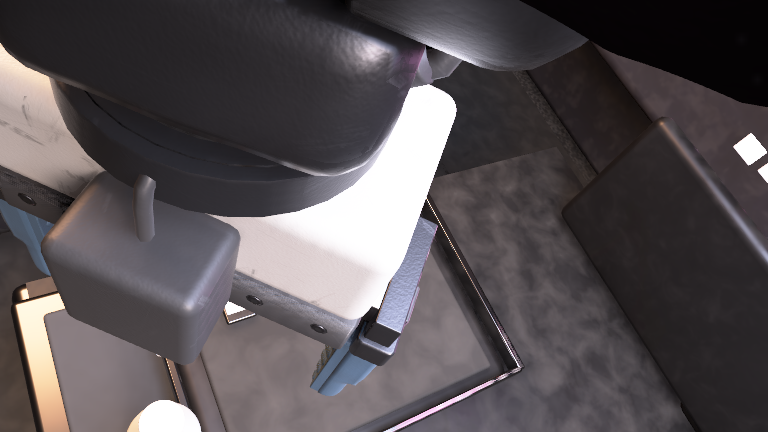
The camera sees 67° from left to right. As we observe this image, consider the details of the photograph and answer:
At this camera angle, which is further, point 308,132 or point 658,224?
point 658,224

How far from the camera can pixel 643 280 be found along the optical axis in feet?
2.706

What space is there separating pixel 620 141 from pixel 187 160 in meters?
1.631

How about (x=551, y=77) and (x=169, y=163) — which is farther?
(x=551, y=77)

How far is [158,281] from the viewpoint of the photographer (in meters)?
0.108

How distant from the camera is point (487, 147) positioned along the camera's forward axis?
160.3 cm

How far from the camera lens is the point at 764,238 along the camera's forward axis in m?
0.680

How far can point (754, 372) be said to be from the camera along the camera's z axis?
2.341 feet

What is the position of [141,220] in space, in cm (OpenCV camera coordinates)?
(-4.4, 0.1, 10.4)

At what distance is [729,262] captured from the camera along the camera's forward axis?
707 millimetres

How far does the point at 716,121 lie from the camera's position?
100.4 cm

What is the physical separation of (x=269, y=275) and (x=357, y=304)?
0.83 inches

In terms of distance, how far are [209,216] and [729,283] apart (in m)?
0.758

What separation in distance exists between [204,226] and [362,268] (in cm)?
3.3

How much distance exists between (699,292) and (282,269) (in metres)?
0.765

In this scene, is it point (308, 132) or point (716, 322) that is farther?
point (716, 322)

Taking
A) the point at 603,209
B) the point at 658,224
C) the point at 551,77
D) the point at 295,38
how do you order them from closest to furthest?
the point at 295,38 → the point at 658,224 → the point at 603,209 → the point at 551,77

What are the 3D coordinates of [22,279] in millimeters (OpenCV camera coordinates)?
(-671, 118, 1074)

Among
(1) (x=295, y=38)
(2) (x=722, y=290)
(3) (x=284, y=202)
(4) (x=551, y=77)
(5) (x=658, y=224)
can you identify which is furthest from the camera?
(4) (x=551, y=77)

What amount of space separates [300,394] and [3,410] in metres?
0.632

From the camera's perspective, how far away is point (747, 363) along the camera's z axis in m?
0.719

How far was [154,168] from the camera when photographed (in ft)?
0.315

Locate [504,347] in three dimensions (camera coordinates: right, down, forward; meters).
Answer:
(0.157, 0.171, 0.752)
